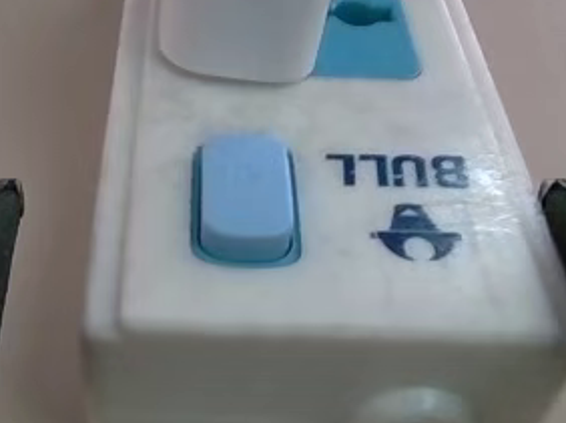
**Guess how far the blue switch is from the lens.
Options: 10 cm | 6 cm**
10 cm

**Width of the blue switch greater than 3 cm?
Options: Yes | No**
No

